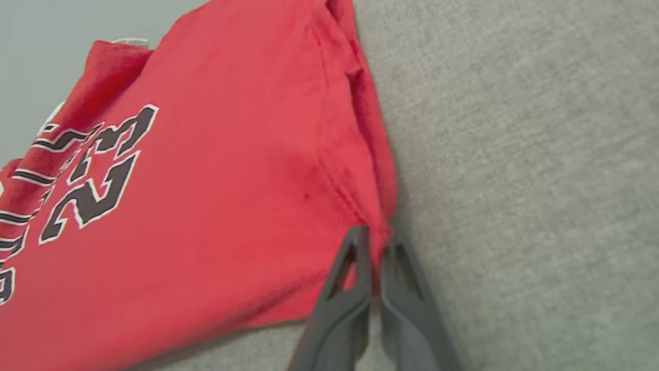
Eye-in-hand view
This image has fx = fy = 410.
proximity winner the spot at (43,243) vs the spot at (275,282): spot at (275,282)
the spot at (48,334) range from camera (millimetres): 185
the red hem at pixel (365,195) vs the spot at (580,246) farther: red hem at pixel (365,195)
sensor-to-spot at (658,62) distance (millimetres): 98
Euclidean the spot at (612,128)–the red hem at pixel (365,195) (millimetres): 66
